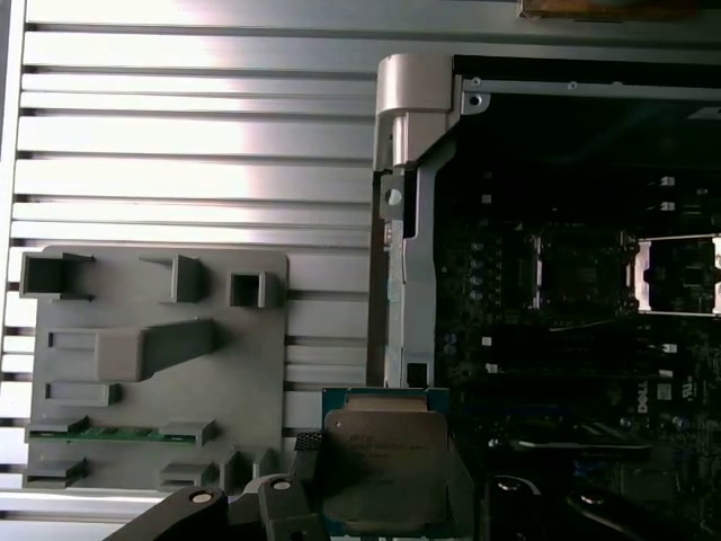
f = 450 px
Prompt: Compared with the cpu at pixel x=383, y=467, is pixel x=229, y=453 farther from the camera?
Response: yes

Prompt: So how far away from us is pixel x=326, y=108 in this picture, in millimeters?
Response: around 402 millimeters

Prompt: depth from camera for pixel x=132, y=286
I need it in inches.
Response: around 15.3 inches

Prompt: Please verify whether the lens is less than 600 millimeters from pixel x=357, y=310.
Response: yes

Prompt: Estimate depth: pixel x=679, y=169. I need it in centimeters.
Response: around 37.4 centimeters

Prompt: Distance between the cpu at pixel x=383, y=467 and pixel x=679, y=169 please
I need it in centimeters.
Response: around 37.8 centimeters

